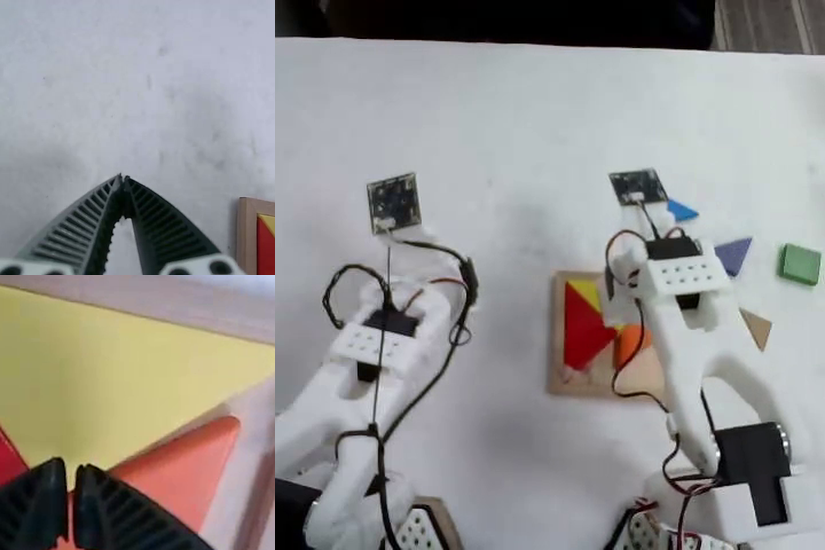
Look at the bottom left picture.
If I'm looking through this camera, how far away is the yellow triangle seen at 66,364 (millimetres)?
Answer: Looks like 136 millimetres.
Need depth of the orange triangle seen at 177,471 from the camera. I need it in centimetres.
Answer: Approximately 14.6 centimetres.
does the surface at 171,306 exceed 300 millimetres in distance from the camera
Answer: no
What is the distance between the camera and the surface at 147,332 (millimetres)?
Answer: 134 millimetres from the camera.
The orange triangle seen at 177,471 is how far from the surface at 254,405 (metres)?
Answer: Approximately 0.026 metres.
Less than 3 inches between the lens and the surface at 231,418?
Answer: no
